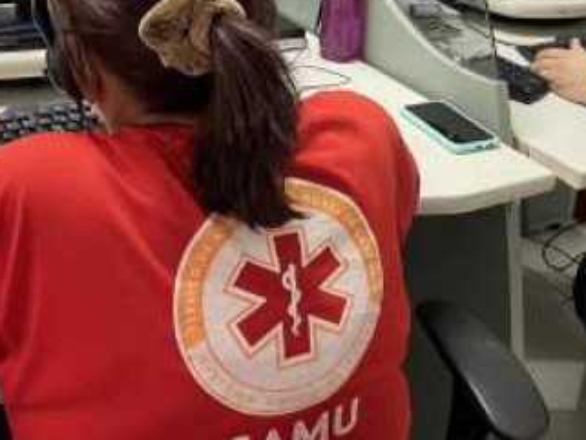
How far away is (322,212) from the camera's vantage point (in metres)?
0.91

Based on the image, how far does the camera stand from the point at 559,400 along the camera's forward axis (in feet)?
7.17

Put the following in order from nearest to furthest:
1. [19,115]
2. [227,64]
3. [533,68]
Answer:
[227,64], [19,115], [533,68]

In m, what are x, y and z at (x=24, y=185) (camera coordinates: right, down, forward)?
(-0.20, -0.03, 0.84)

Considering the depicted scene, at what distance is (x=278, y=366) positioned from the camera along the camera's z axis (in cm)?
88

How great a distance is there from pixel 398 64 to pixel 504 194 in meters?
0.39

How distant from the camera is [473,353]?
1.20 meters

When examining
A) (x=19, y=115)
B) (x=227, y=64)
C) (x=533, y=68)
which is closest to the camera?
(x=227, y=64)

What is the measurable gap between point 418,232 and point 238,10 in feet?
2.96

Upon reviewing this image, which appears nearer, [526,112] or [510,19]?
[526,112]

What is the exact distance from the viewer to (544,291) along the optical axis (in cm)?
258

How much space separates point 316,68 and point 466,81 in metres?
0.29

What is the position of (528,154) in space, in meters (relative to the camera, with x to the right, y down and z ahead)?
(0.35, -0.10, 1.53)

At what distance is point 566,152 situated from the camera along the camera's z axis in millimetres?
1508

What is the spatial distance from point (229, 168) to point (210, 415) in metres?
0.20

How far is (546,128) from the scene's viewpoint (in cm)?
159

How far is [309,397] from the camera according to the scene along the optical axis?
2.95 feet

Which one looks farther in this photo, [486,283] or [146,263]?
[486,283]

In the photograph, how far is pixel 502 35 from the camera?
199 cm

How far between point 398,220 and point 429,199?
27 centimetres

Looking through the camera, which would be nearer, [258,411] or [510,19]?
[258,411]

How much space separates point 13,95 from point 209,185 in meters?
0.85

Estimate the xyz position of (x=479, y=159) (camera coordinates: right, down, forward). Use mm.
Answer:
(257, -83, 1443)
